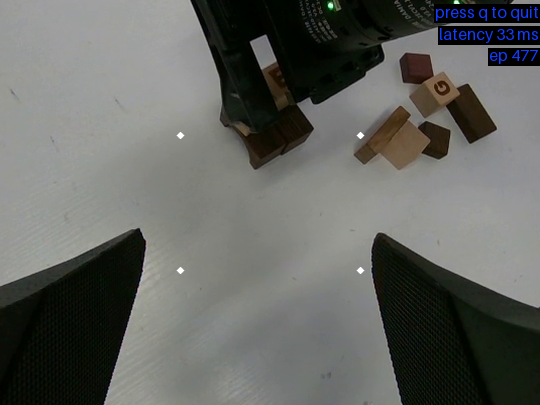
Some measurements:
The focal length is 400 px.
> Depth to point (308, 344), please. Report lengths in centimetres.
33.5
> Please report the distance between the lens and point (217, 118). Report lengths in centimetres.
37.0
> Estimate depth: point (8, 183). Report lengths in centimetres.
32.0
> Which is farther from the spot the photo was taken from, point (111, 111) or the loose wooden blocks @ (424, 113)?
loose wooden blocks @ (424, 113)
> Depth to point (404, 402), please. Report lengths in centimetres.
11.3
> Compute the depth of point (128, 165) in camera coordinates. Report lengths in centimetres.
34.3
